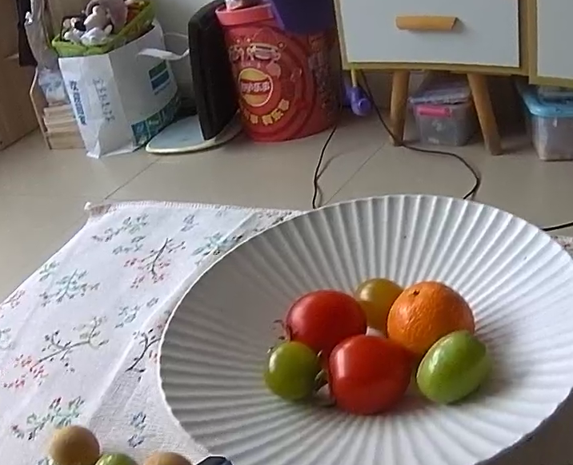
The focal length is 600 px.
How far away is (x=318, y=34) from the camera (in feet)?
4.40

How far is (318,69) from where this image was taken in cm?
137.6

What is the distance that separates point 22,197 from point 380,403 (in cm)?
157.0

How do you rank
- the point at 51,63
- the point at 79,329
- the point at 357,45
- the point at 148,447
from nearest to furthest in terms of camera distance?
1. the point at 148,447
2. the point at 79,329
3. the point at 357,45
4. the point at 51,63

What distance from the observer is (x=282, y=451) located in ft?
0.75

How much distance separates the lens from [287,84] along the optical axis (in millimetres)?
1362

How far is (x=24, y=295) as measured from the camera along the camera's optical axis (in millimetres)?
452

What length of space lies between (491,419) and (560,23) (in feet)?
3.06

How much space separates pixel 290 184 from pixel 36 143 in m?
1.20

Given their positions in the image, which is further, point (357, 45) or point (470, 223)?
point (357, 45)

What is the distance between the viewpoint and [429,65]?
43.88 inches

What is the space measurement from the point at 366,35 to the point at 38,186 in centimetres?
102.7

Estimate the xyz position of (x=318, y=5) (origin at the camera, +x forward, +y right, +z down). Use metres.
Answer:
(1.254, 0.051, -0.503)

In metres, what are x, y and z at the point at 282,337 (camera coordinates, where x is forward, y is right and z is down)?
(0.308, -0.003, 0.054)

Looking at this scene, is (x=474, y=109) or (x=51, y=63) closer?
(x=474, y=109)

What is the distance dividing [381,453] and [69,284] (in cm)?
31.4

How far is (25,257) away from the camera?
1.27 meters

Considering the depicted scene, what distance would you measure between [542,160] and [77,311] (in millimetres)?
992

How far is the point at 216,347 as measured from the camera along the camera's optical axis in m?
0.29

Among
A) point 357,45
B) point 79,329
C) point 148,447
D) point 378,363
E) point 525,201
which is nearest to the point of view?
point 378,363

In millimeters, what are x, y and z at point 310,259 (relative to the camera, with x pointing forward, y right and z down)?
(345, 14, 15)

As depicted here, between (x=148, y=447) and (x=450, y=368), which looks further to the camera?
(x=148, y=447)

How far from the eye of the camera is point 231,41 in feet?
4.44
